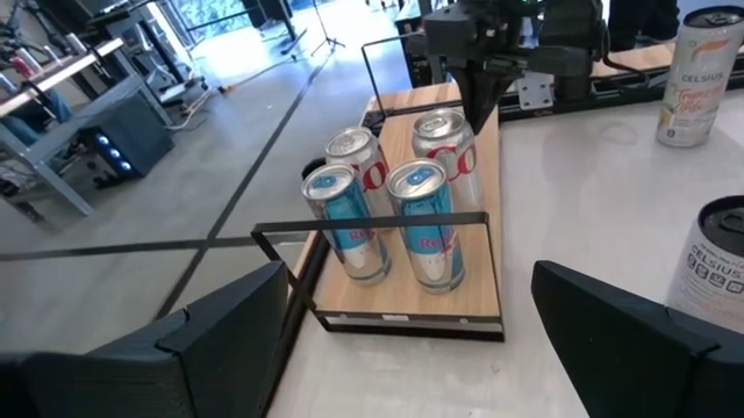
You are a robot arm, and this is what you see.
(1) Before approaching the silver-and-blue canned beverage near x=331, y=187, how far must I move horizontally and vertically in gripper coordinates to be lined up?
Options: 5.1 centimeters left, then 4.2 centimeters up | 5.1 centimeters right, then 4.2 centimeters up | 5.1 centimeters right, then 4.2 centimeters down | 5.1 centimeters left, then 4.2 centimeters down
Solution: 5.1 centimeters left, then 4.2 centimeters down
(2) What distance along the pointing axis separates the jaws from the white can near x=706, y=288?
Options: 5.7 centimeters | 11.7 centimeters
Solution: 11.7 centimeters
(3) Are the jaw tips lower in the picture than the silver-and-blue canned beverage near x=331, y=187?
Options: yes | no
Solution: yes
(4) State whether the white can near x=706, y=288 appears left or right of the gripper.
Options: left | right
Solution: right
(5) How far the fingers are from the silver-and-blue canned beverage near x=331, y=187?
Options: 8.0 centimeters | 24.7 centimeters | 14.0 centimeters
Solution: 24.7 centimeters
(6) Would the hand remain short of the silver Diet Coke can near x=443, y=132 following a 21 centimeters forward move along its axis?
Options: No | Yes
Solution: Yes
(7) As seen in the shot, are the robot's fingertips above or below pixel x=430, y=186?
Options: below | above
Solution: below
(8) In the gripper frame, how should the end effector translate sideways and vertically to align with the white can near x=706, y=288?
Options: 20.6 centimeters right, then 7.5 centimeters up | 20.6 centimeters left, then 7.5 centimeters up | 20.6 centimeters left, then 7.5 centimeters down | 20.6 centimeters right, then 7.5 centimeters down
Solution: 20.6 centimeters right, then 7.5 centimeters down
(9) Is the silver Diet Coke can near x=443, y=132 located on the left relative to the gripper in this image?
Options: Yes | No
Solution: No
